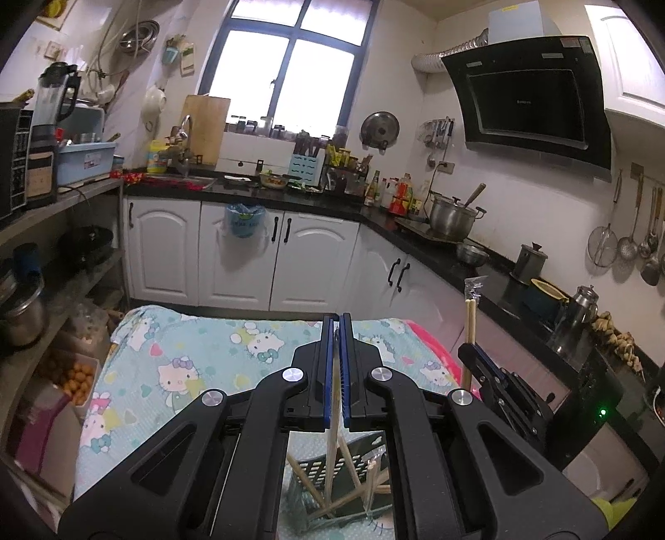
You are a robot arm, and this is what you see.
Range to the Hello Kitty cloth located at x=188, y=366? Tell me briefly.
The Hello Kitty cloth located at x=188, y=366 is at a depth of 39.3 centimetres.
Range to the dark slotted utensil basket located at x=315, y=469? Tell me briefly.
The dark slotted utensil basket located at x=315, y=469 is at a depth of 21.2 centimetres.
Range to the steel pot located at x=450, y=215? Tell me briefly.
The steel pot located at x=450, y=215 is at a depth of 106.1 centimetres.
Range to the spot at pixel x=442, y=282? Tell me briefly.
The spot at pixel x=442, y=282 is at a depth of 79.9 centimetres.
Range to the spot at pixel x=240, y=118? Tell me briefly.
The spot at pixel x=240, y=118 is at a depth of 145.4 centimetres.
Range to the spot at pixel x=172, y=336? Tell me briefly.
The spot at pixel x=172, y=336 is at a depth of 44.1 centimetres.
